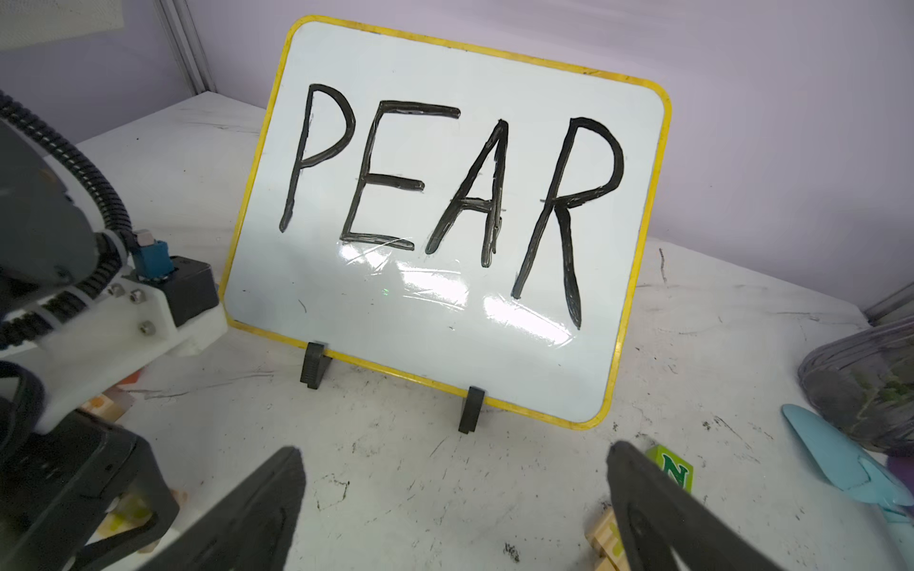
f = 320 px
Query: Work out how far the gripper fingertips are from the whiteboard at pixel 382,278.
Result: 201 millimetres.
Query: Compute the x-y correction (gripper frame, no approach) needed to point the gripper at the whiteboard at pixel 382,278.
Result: Left: 62 millimetres, down: 37 millimetres.
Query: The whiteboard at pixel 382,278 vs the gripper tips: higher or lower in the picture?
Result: Higher.
